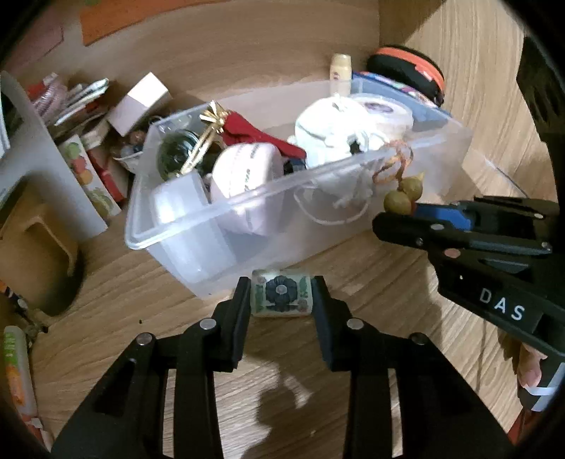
Measured in 3D, the distance from the spot at (x=338, y=193) to the spot at (x=286, y=198) is 0.03 metres.
The straight-line distance between the spot at (x=399, y=304) and the spot at (x=400, y=72) is 0.37 metres.
In this image, the depth of the spot at (x=338, y=193) is roughly 0.11 metres.
The segment joining the spot at (x=170, y=328) and the spot at (x=307, y=224) has a length of 0.11 metres.
The range from the camera to the spot at (x=399, y=304) is 0.12 metres.
In camera coordinates, the spot at (x=307, y=224) has a depth of 0.12 metres.
The spot at (x=286, y=198) sits 0.09 metres from the camera.
